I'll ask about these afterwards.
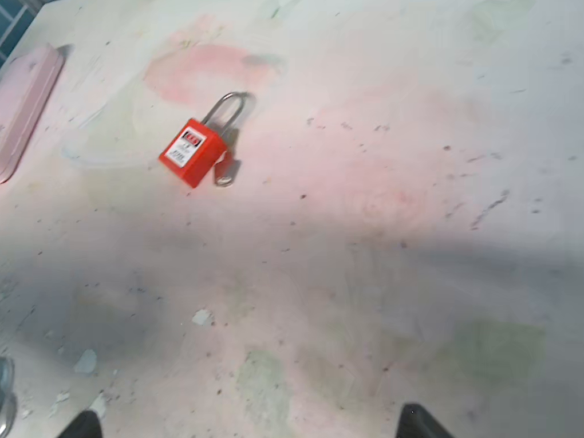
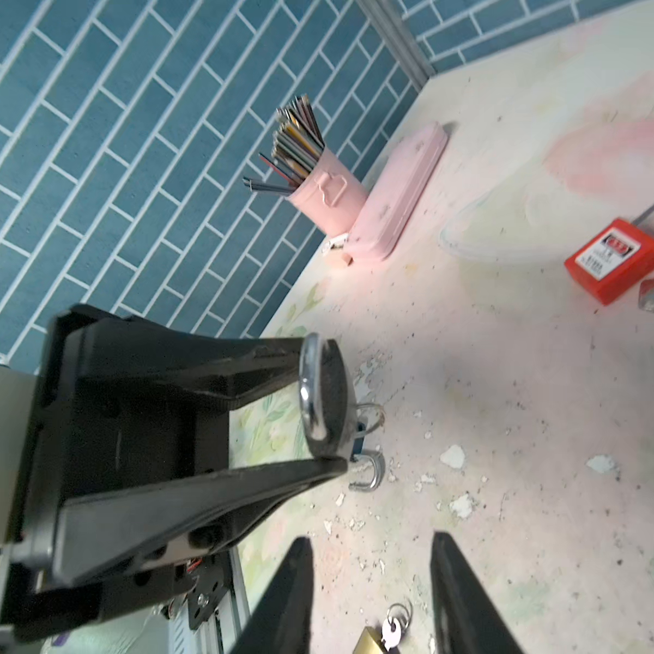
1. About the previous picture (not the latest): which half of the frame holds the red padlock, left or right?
left
